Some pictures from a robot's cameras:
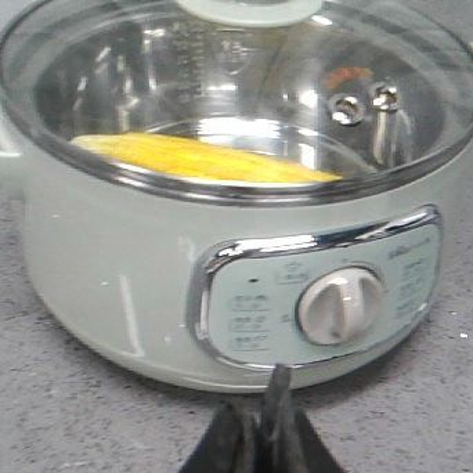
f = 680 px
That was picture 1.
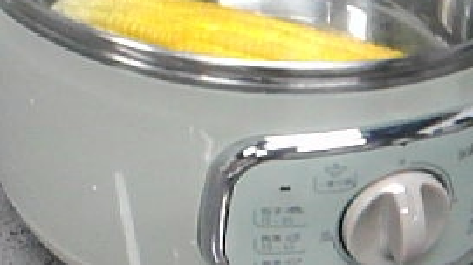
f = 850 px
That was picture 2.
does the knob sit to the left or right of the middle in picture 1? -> right
